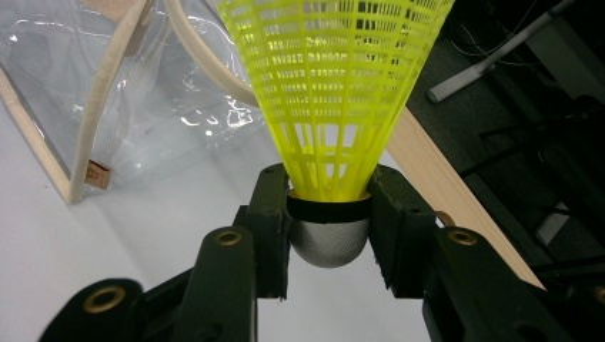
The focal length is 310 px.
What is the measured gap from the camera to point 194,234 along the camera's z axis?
0.30m

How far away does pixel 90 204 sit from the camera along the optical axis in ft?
0.92

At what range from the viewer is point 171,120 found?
33.1 cm

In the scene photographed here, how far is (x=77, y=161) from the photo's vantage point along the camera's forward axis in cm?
23.9

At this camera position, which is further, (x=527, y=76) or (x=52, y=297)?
(x=527, y=76)

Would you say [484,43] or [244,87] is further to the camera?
[484,43]

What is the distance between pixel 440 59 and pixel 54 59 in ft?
5.09

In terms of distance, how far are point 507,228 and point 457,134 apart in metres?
0.43

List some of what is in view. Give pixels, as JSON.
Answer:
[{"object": "yellow plastic mesh shuttlecock", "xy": [336, 93]}]

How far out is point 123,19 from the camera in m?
0.18

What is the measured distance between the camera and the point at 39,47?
1.012 feet

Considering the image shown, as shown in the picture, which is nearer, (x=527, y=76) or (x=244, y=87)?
(x=244, y=87)

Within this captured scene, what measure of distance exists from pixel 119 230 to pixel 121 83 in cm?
15.5

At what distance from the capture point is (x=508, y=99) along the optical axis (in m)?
1.54

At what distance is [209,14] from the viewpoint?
1.287 feet

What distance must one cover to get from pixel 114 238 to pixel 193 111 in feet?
0.49

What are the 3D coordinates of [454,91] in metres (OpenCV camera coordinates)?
(0.703, -0.363, 1.424)

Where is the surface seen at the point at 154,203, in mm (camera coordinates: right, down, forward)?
(-142, 31, 298)
